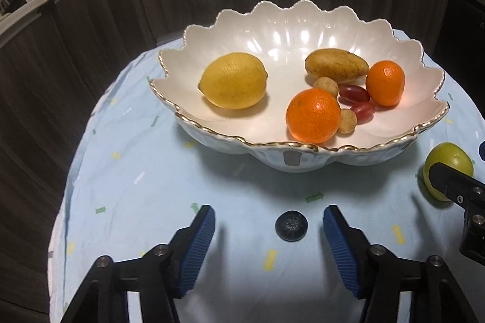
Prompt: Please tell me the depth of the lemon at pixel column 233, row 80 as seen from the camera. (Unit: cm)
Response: 16.8 centimeters

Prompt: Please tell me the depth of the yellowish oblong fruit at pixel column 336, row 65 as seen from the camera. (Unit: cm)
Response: 19.5 centimeters

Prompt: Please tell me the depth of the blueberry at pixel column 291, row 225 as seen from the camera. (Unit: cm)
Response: 13.3 centimeters

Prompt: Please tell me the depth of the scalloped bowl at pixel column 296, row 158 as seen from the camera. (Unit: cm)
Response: 10.5 centimeters

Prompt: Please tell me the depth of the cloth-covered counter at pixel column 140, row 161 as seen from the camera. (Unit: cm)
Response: 18.0 centimeters

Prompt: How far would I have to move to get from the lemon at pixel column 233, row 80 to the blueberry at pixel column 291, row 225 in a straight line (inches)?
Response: 4.8 inches

